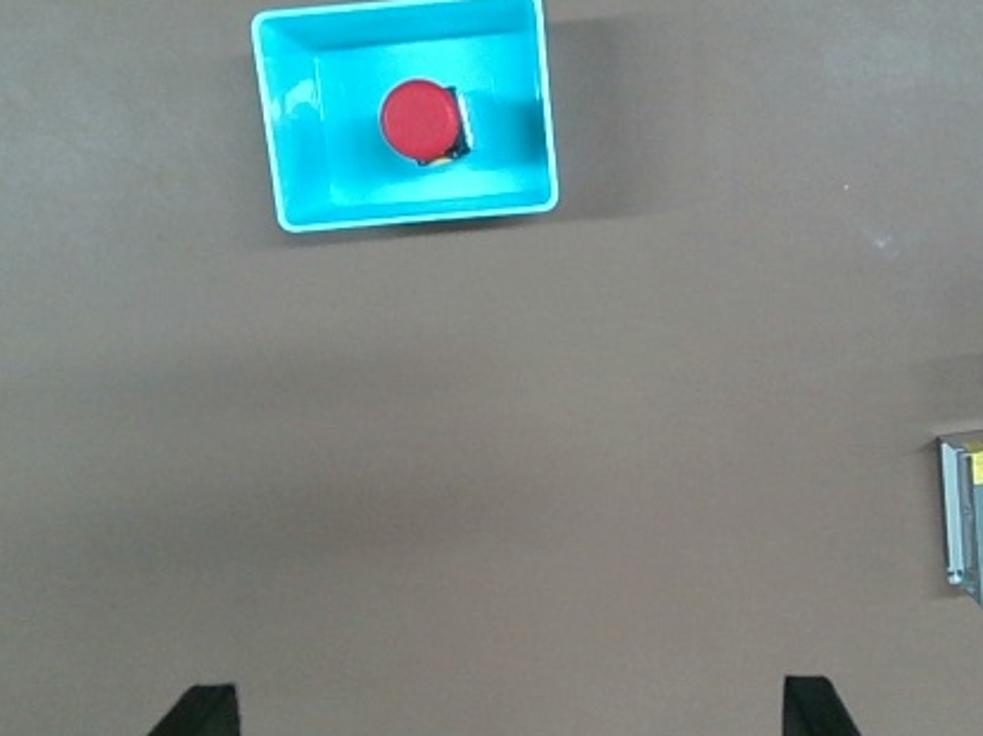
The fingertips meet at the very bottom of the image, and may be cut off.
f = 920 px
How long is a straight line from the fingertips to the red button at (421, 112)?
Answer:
~13.7 in
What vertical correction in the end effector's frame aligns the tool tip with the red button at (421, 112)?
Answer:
6.1 in up
